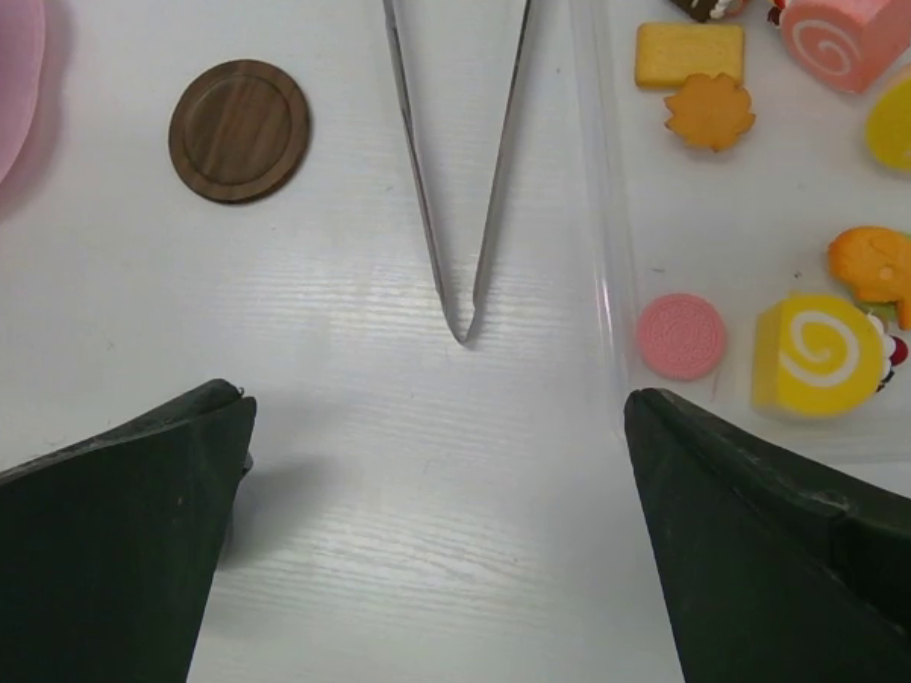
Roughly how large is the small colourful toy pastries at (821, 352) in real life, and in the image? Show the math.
Real size ≈ 5.7 cm
Edge pixels: (821, 294), (821, 417)
Apparent size = 417 - 294 = 123 px
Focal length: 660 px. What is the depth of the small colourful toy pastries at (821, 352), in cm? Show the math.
Depth = focal length × real size / apparent size = 660 × 5.7 / 123 = 30.6 cm
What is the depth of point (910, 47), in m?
0.34
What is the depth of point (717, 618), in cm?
10.0
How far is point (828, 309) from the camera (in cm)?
30.0
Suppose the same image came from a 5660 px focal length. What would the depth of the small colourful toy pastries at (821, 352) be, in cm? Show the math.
Depth = focal length × real size / apparent size = 5660 × 5.7 / 123 = 262.3 cm
